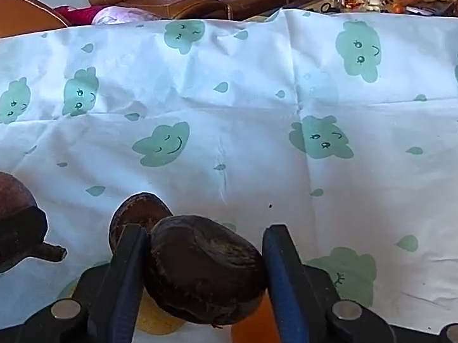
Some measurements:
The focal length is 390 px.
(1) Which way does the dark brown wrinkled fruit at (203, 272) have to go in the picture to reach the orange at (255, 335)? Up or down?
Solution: Down
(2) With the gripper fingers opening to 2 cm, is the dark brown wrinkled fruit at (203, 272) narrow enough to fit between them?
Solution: No
